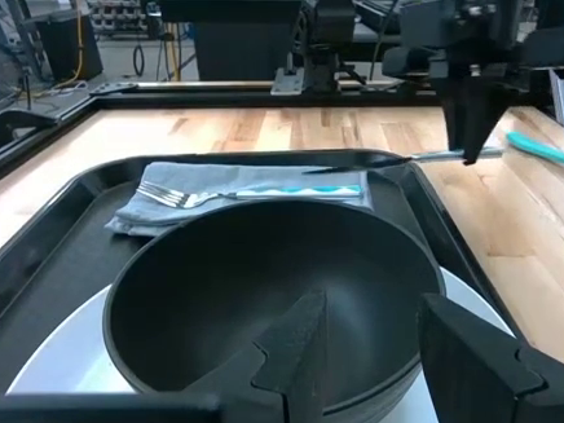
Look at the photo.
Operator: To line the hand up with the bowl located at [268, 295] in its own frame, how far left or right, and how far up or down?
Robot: 53 millimetres to the left, then 71 millimetres down
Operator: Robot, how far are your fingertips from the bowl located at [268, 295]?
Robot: ~164 millimetres
